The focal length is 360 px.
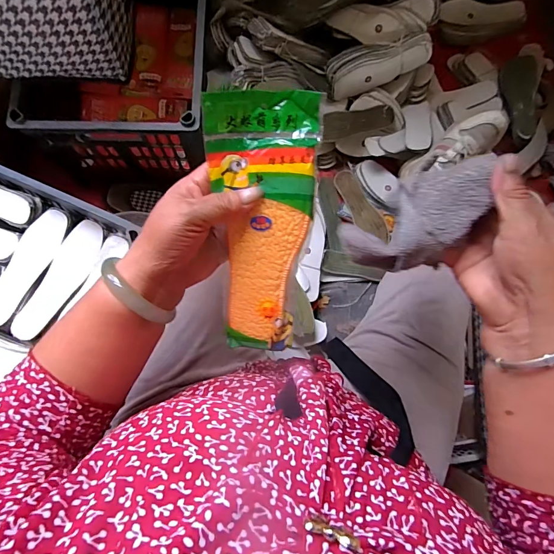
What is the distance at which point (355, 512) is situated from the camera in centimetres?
21.6

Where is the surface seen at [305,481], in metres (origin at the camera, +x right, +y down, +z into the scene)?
(0.017, 0.128, 0.226)

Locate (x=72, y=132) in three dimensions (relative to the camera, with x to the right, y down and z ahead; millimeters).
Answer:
(-393, -274, 664)

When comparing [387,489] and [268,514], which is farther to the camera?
[387,489]

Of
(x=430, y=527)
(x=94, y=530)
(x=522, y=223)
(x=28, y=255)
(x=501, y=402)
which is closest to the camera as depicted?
(x=94, y=530)

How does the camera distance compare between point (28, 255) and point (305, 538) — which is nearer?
point (305, 538)

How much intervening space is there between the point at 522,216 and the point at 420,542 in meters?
0.212

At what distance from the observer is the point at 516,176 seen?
25.7 centimetres

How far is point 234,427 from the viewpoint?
248 millimetres

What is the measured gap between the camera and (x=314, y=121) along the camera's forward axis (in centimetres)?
27.7

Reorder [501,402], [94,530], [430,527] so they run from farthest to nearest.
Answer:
[501,402], [430,527], [94,530]

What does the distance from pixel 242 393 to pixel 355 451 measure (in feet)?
0.359

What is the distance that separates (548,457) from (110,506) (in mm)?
289

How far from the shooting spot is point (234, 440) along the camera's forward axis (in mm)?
239

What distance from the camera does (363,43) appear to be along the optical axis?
2.845ft

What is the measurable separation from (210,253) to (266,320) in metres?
0.077

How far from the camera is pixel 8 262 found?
0.619m

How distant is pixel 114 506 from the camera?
192 mm

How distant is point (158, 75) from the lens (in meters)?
0.860

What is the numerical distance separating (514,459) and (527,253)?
0.157 meters

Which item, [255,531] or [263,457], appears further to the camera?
[263,457]

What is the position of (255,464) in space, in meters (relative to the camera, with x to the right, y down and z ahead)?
(-0.015, 0.118, 0.226)

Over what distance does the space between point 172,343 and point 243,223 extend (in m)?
0.186
